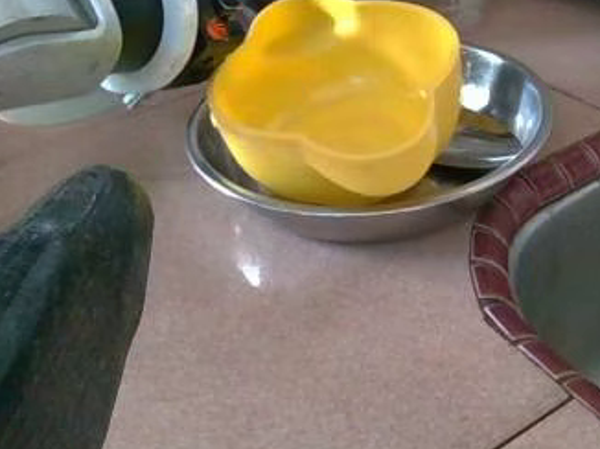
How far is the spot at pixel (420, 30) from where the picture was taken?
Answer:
about 32.6 centimetres
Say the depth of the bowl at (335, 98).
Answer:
about 34.9 centimetres
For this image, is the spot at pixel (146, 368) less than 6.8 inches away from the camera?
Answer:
no
